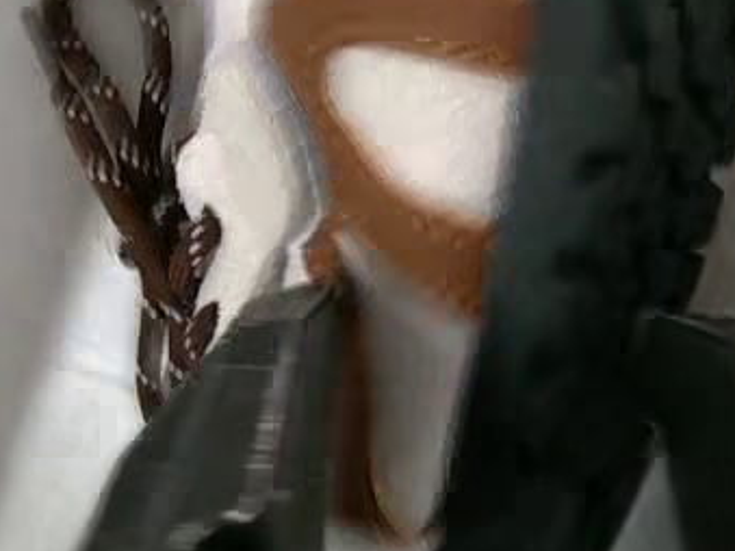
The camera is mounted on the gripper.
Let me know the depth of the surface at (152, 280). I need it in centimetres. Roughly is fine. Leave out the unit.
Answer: 17
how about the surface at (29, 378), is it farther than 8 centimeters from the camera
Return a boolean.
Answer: true
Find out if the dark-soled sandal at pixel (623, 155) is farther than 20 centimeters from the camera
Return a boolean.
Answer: false
